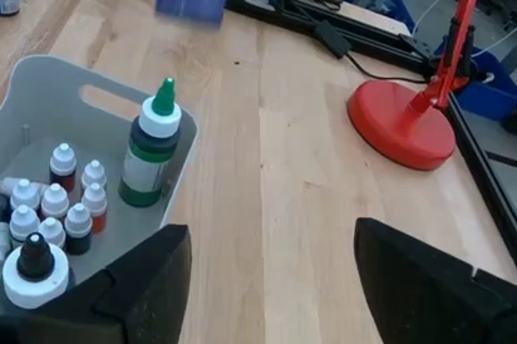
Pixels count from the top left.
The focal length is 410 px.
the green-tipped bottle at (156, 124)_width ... 3.4 centimetres
